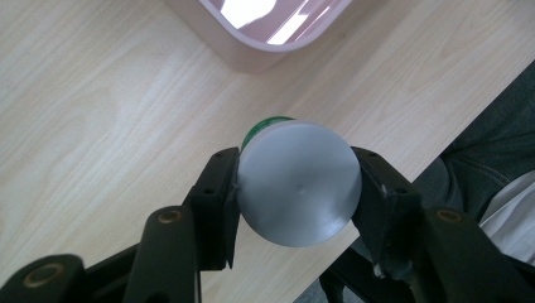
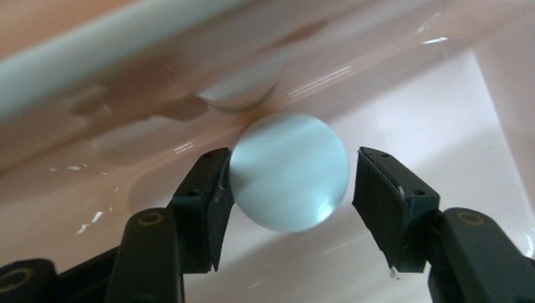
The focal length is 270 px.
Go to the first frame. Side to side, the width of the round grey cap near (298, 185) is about 4.1 cm.
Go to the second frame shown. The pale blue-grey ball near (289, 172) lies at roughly 8.9 cm from the camera.
